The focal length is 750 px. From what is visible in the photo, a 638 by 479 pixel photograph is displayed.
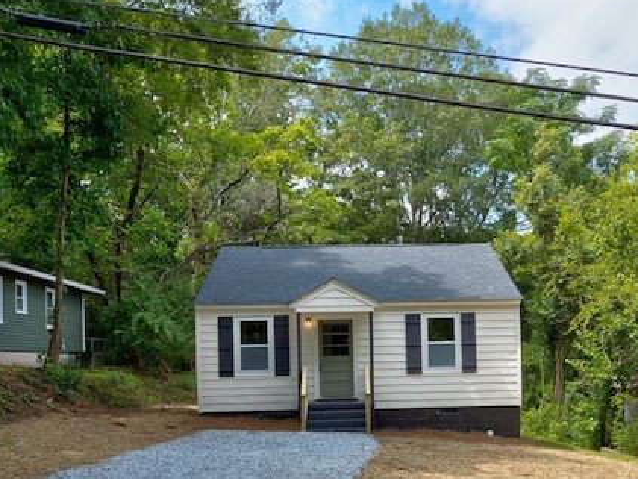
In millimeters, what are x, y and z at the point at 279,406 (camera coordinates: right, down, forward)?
(-888, 3792, 16956)

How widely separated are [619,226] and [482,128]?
18.3 metres

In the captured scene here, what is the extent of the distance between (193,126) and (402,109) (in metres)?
15.9

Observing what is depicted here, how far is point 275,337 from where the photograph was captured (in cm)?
1710

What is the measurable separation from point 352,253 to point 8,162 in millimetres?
8491

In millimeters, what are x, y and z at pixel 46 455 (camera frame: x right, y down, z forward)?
(-3827, 3039, 10687)

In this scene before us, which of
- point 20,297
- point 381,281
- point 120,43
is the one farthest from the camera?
point 20,297

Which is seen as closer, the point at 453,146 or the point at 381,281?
the point at 381,281

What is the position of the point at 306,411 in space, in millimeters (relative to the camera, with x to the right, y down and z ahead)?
(-255, 3655, 15875)

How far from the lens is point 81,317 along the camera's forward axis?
27971mm

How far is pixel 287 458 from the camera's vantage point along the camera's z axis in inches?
434

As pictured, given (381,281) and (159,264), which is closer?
(381,281)

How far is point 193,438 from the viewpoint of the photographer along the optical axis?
13.6m

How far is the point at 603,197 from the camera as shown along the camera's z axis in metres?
22.1

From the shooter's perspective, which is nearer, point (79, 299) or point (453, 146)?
point (79, 299)

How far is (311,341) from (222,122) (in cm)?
1400

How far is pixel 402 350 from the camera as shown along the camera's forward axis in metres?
16.8

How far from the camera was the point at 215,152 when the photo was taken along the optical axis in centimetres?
2590

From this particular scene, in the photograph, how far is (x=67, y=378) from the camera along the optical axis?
55.8 ft

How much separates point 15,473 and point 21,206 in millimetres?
12382

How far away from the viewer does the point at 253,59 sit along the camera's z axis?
17434 mm

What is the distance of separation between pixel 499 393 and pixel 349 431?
11.7ft

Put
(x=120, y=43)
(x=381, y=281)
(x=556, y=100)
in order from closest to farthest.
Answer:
(x=120, y=43) → (x=381, y=281) → (x=556, y=100)
